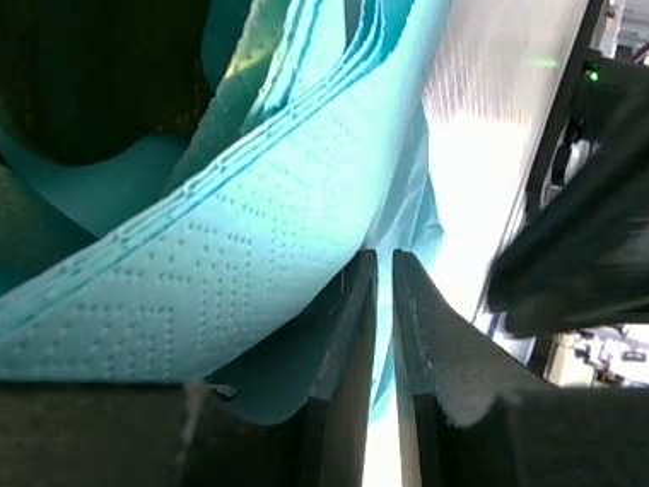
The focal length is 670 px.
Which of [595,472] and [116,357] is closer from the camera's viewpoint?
[595,472]

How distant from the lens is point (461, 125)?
238 mm

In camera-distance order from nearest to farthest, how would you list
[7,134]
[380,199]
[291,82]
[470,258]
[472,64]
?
[7,134]
[291,82]
[380,199]
[472,64]
[470,258]

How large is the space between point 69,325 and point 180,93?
0.134ft

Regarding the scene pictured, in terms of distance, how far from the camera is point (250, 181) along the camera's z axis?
0.311 feet

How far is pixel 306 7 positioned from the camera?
96 millimetres

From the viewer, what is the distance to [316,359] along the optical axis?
0.09 metres

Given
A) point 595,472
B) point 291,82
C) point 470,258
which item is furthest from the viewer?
point 470,258

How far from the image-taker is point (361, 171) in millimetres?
130

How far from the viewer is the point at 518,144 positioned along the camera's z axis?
1.180ft

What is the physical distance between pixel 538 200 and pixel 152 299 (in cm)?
38.8

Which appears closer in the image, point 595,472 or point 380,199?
point 595,472

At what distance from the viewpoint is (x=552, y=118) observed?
0.44 metres

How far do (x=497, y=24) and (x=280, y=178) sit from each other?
17.3 centimetres

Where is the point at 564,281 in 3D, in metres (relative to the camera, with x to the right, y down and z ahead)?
(0.057, 0.009, 0.161)

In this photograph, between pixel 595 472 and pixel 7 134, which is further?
pixel 7 134

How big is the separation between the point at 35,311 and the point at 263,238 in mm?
39

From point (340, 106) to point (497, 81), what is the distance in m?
0.17

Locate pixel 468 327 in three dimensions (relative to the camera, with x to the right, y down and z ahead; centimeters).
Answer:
(2.0, 1.2, 9.8)

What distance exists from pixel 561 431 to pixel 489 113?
249mm

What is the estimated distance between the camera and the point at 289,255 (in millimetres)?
112

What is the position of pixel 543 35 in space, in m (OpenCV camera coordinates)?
(0.111, -0.107, 0.335)

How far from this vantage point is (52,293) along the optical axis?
0.07 m
